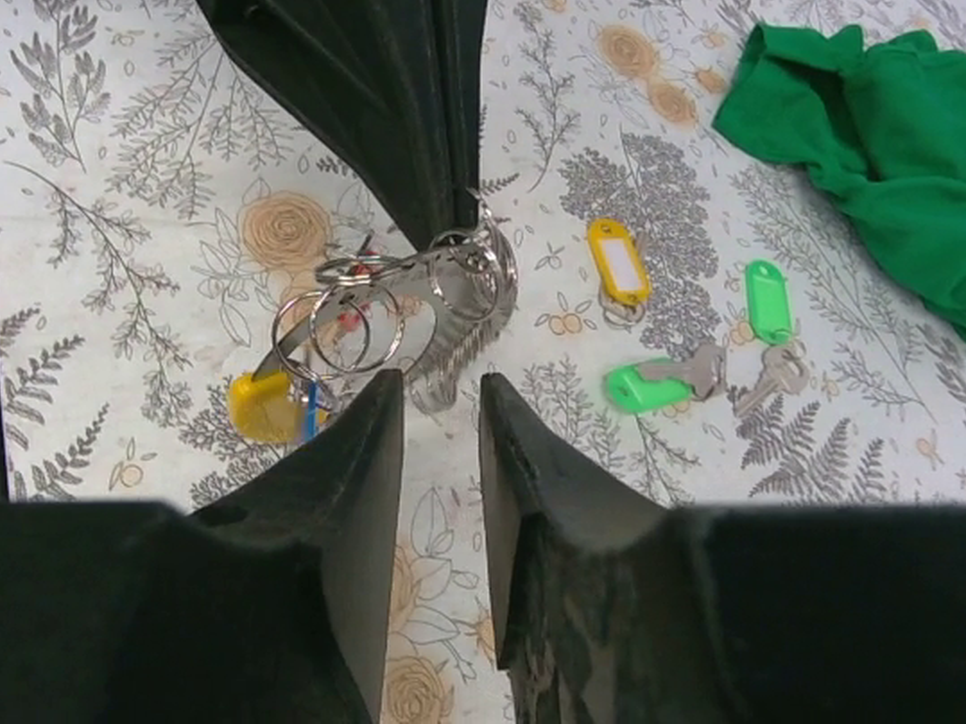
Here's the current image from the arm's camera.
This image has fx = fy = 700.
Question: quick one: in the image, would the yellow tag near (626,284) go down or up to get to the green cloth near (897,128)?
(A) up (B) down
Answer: (A) up

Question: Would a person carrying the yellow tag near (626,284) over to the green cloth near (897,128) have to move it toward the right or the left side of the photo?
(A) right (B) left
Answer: (A) right

